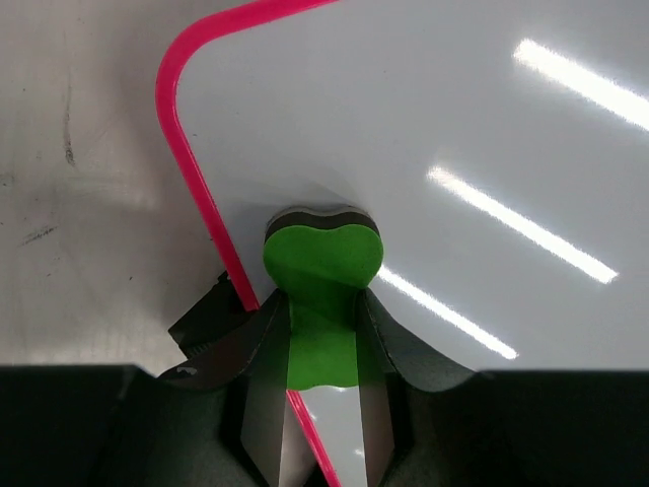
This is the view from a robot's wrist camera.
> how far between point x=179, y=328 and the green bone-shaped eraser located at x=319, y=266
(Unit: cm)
~6.0 centimetres
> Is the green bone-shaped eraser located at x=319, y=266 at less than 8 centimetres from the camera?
no
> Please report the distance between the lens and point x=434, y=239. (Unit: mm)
~146 millimetres
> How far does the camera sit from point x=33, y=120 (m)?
~0.113 metres
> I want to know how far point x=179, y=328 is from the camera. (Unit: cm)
~14.7 centimetres
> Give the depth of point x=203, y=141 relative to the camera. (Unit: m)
~0.122 metres
